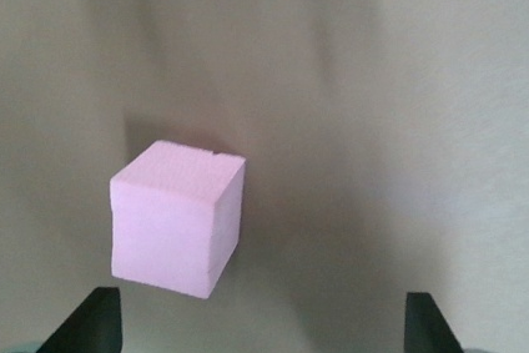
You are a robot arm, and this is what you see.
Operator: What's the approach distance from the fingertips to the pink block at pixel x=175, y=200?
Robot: 82 millimetres
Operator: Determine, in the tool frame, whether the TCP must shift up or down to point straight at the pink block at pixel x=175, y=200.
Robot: up
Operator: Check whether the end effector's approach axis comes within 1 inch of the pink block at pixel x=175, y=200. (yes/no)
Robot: no
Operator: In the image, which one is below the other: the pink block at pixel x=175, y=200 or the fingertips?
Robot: the fingertips
